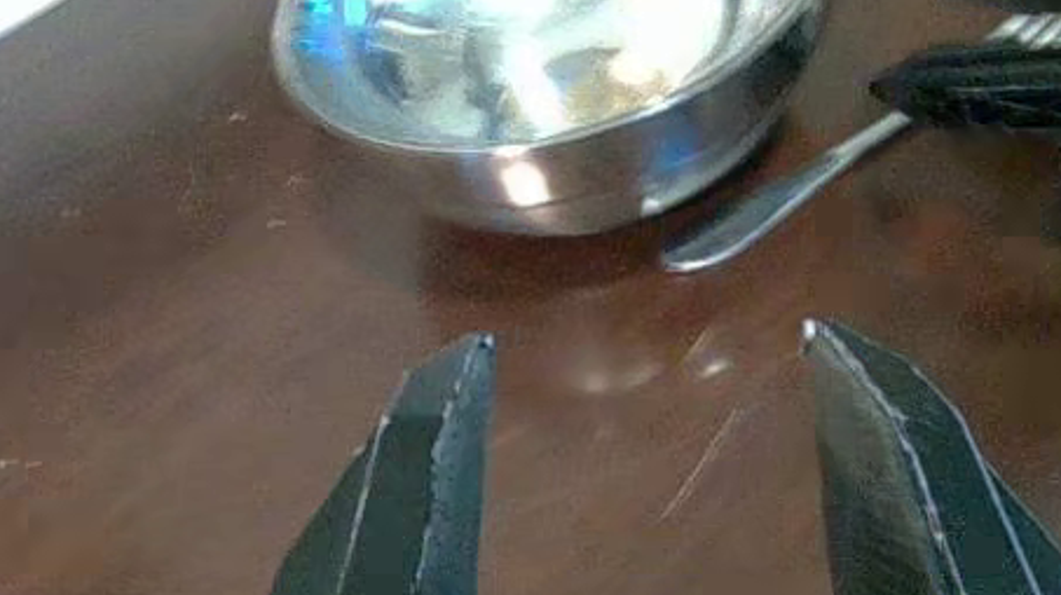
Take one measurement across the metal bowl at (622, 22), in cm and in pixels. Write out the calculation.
True size ≈ 16.3 cm
Opposite edges: (275, 22), (816, 22)
Size in pixels = 816 − 275 = 541 px
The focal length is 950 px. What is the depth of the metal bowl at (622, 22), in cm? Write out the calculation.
Distance from the camera = focal length × true size ÷ size in pixels = 950 × 16.3 ÷ 541 = 28.6 cm
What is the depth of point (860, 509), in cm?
8.6
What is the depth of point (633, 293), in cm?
26.6
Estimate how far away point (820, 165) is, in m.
0.279
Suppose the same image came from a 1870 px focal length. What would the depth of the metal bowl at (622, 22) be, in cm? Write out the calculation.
Distance from the camera = focal length × true size ÷ size in pixels = 1870 × 16.3 ÷ 541 = 56.3 cm
